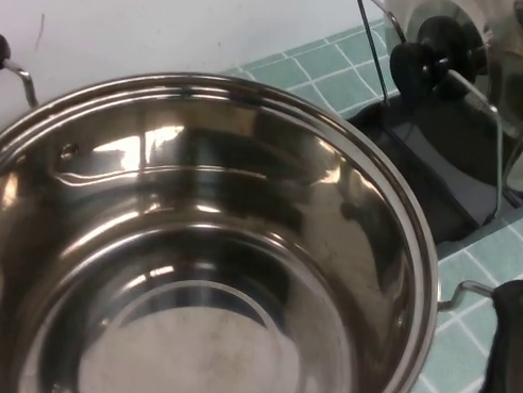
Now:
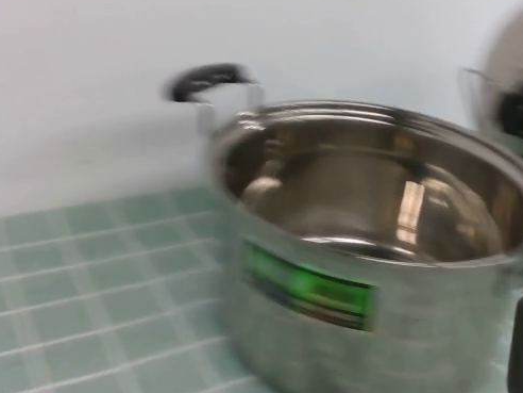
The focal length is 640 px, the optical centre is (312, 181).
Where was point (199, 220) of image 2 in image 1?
hidden
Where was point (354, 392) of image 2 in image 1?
out of view
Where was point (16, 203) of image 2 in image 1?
out of view
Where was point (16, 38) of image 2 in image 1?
out of view
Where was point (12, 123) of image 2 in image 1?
out of view
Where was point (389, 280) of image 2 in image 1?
out of view
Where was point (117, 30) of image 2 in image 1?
out of view
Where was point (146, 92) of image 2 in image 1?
out of view
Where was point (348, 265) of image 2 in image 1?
out of view
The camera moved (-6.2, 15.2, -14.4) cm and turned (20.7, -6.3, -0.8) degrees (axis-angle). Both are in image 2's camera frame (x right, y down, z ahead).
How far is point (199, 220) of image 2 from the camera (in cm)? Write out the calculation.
Match in image 1: hidden, so can't triangulate
Depth ~ 61.6 cm
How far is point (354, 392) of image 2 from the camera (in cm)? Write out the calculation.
Match in image 1: out of view, so can't triangulate
Depth ~ 40.1 cm
